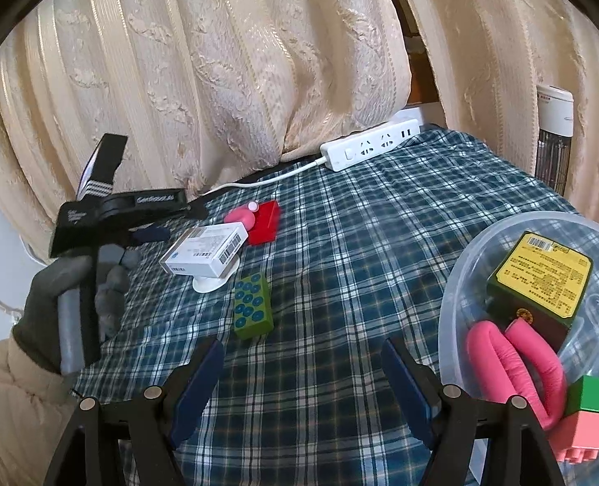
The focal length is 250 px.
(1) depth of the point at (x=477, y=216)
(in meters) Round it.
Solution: Its depth is about 0.20 meters.
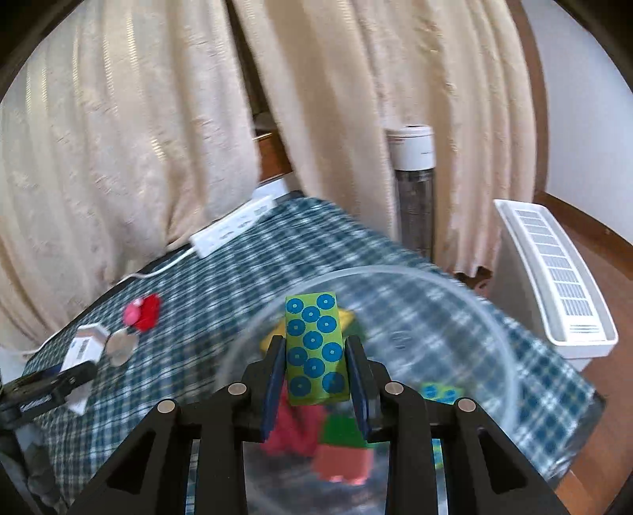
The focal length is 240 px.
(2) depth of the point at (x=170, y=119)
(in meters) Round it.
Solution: Its depth is about 0.35 meters.
